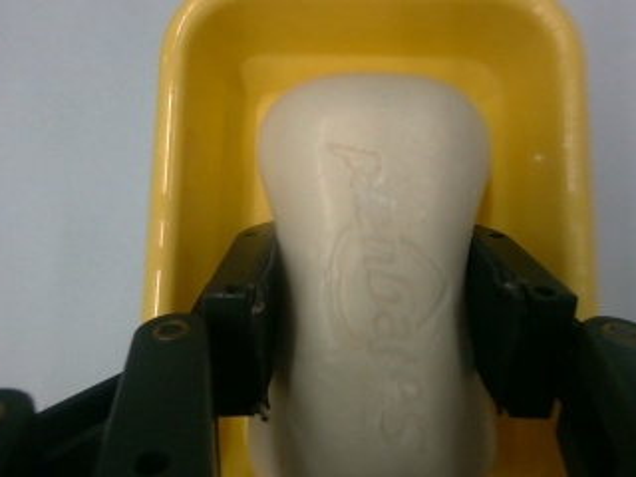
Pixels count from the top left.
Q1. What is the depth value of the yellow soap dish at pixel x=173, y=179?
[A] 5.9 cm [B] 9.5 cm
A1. B

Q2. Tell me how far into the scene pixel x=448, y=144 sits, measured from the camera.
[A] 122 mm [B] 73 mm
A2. B

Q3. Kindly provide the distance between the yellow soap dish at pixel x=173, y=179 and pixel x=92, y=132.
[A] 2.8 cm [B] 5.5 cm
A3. B

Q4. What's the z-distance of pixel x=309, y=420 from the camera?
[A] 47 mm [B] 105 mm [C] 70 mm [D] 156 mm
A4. C

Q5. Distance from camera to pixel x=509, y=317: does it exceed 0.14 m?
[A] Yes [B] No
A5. B

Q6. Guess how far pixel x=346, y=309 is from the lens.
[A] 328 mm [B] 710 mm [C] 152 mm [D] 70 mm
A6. D

